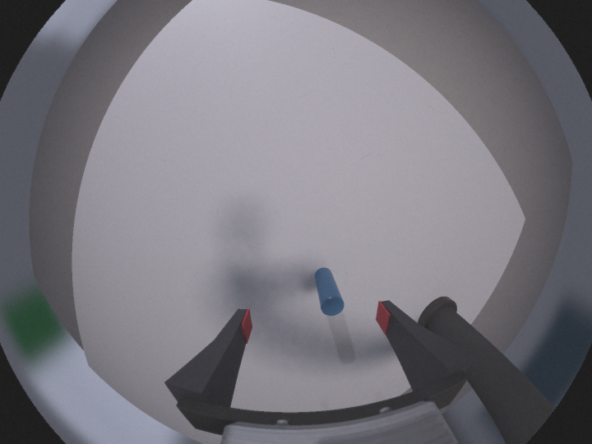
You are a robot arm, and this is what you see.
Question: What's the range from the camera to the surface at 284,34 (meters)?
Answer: 0.220

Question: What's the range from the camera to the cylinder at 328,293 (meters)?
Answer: 0.202

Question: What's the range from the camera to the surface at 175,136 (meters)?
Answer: 0.248

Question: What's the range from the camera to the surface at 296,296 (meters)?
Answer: 0.284

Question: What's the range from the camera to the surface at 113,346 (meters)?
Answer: 0.328

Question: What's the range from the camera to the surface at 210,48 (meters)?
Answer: 0.222

